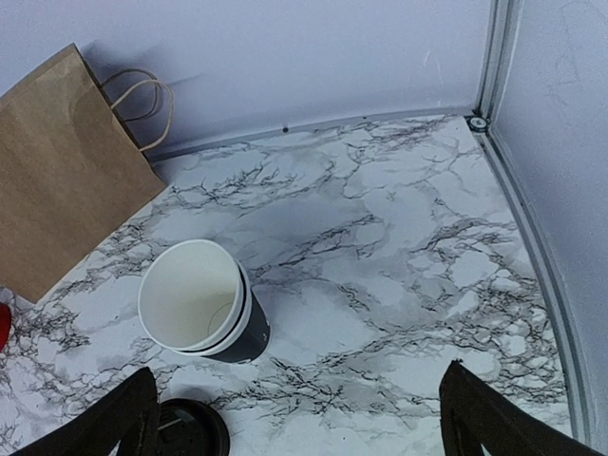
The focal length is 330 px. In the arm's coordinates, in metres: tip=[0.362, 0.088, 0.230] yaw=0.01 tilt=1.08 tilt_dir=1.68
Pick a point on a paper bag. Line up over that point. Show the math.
Paper bag: pixel (74, 175)
Going straight down, the gripper lands at: (343, 415)
Gap right in the image ≈ -0.315 m
Gap up in the image ≈ 0.256 m
Image right, in the arm's axes = (cos(yaw), sin(yaw)) = (cos(0.01), sin(0.01)) = (1.000, 0.010)
Image up, in the arm's axes = (-sin(yaw), cos(yaw)) = (-0.010, 1.000)
Move = gap right × image right + gap up × image up = -0.315 × (1.000, 0.010) + 0.256 × (-0.010, 1.000) = (-0.318, 0.253) m
Target = tip + move = (0.362, 0.088) + (-0.318, 0.253) = (0.044, 0.341) m
Distance to move = √((-0.318)² + 0.253²) = 0.406 m
Lined up before moving (within 0.02 m)? 0.406 ≥ 0.02, so no
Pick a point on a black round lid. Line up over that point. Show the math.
Black round lid: pixel (193, 429)
Going straight down, the gripper lands at: (343, 415)
Gap right in the image ≈ -0.134 m
Gap up in the image ≈ -0.018 m
Image right, in the arm's axes = (cos(yaw), sin(yaw)) = (cos(0.01), sin(0.01)) = (1.000, 0.010)
Image up, in the arm's axes = (-sin(yaw), cos(yaw)) = (-0.010, 1.000)
Move = gap right × image right + gap up × image up = -0.134 × (1.000, 0.010) + (-0.018) × (-0.010, 1.000) = (-0.134, -0.019) m
Target = tip + move = (0.362, 0.088) + (-0.134, -0.019) = (0.228, 0.069) m
Distance to move = √((-0.134)² + (-0.019)²) = 0.135 m
Lined up before moving (within 0.02 m)? 0.135 ≥ 0.02, so no
